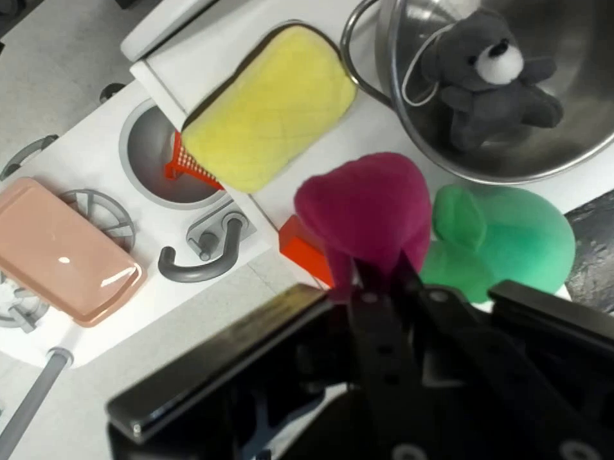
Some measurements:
**Question:** Which one is more in the foreground, the pink plush toy at pixel (368,204) or the grey plush bear at pixel (488,101)?
**Answer:** the pink plush toy

**Question:** Which one is more in the foreground, the surface at (274,243) or the green plush ball at pixel (529,236)?
**Answer:** the green plush ball at pixel (529,236)

**Question:** Which one is more in the foreground, the surface at (179,238) or the surface at (229,362)?
**Answer:** the surface at (229,362)

